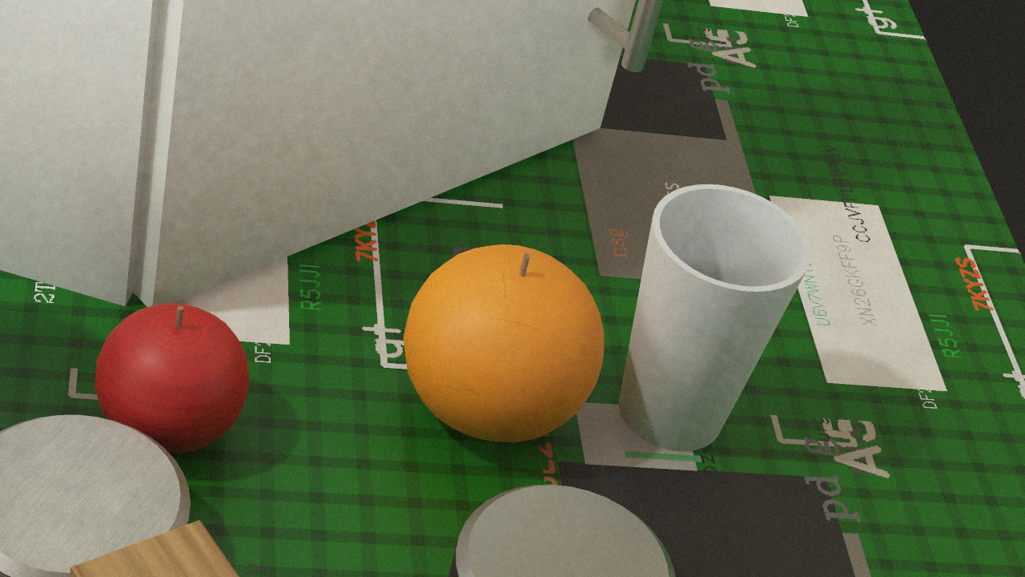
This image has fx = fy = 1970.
The camera's distance to the cup @ <704, 316> comes out to 78.3 centimeters.
The camera sees the point at <1014, 184> at a depth of 217.4 centimeters.
The point at <661, 12> sits 110.4 centimeters from the camera.
Of the point at <385, 260> and the point at <1014, 175>, the more remote from the camera is the point at <1014, 175>.
As far as I can tell, the point at <528, 84> is 93.4 centimeters from the camera.
The point at <54, 191> appears at a camera distance of 81.2 centimeters.
As far as I can tell, the point at <23, 289> is 84.0 centimeters from the camera.
